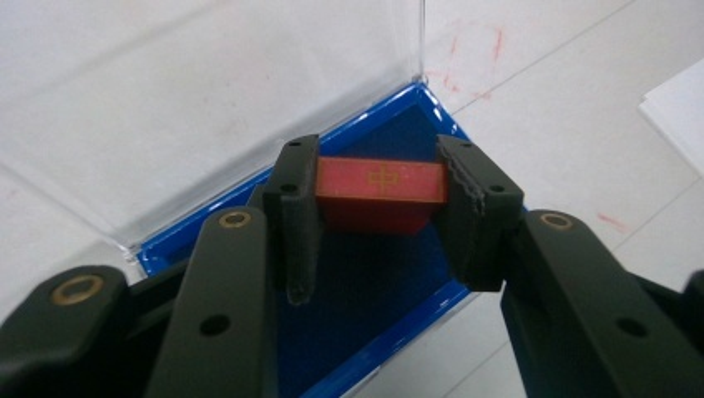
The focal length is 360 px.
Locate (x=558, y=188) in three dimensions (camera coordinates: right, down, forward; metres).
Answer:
(0.095, -0.005, 0.165)

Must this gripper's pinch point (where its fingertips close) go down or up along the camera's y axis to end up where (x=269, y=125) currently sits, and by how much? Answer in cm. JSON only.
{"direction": "up", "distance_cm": 2.9}

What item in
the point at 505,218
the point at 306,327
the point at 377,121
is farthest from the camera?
the point at 377,121

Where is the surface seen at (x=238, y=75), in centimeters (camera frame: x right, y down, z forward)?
(-5.3, -5.8, 16.9)

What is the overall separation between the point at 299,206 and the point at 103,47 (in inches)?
6.09

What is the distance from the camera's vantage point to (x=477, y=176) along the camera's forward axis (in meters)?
0.086

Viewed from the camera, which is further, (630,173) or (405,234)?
(630,173)

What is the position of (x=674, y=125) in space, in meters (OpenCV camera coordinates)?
(0.161, -0.037, 0.178)

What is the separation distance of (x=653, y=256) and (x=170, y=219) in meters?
0.210

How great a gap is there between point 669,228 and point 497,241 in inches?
5.44

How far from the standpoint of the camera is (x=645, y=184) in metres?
0.168

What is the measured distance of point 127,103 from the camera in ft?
0.527

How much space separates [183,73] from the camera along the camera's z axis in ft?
0.547

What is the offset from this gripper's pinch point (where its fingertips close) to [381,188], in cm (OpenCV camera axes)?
(0.3, 0.2, -0.8)

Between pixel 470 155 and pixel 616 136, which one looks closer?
pixel 470 155

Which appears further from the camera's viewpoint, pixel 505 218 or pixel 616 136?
pixel 616 136

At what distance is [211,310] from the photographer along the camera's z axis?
0.054 m

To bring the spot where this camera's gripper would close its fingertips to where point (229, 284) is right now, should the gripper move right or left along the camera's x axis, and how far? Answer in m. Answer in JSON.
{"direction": "left", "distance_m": 0.025}

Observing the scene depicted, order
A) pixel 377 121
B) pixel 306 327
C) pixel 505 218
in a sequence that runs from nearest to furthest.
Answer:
pixel 505 218, pixel 306 327, pixel 377 121

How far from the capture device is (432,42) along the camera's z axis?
18.2 cm

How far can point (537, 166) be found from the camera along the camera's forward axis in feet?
0.549

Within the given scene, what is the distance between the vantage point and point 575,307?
5.5cm

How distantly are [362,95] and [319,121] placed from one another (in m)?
0.025

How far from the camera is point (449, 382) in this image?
13.9 cm

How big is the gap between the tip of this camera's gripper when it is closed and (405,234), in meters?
0.036

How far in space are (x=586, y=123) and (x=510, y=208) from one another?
132mm

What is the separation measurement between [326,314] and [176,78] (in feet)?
0.414
